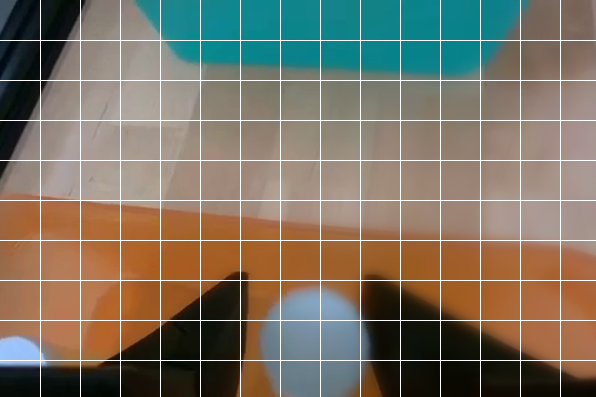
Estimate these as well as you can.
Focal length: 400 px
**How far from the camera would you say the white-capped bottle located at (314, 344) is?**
0.091 m.

